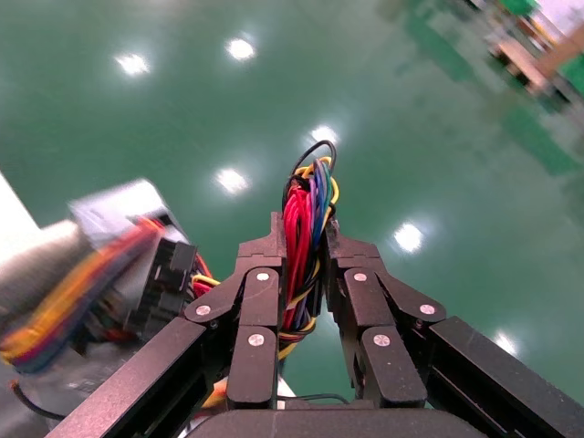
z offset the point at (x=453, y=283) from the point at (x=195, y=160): 0.52 m
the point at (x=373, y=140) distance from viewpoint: 2.52 m
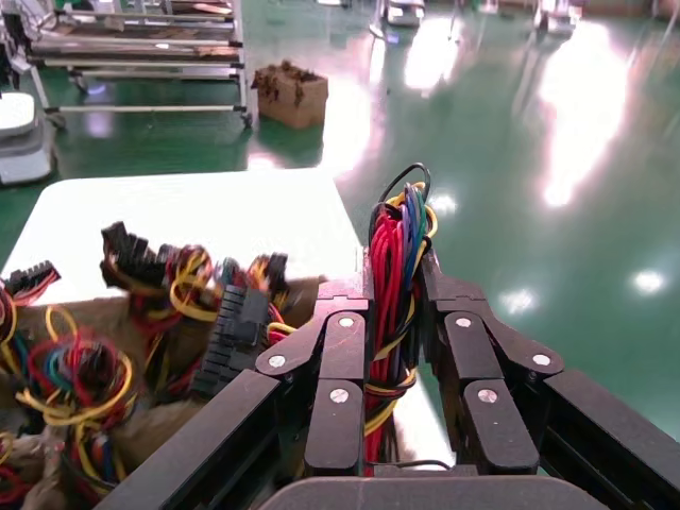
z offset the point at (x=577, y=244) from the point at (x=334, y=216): 1.17 m
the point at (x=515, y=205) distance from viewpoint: 2.34 m
